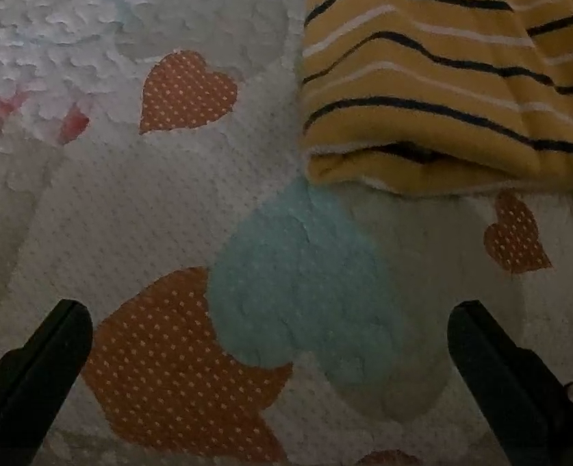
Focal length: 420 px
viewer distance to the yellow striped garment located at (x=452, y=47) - 18.9 centimeters
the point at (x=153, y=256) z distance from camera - 17.9 centimeters
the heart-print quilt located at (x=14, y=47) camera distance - 22.6 centimeters
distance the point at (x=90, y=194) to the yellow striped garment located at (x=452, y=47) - 19.6 centimeters
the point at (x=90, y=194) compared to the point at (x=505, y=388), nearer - The point at (x=505, y=388)
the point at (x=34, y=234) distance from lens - 17.6 centimeters
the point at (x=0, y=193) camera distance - 18.0 centimeters
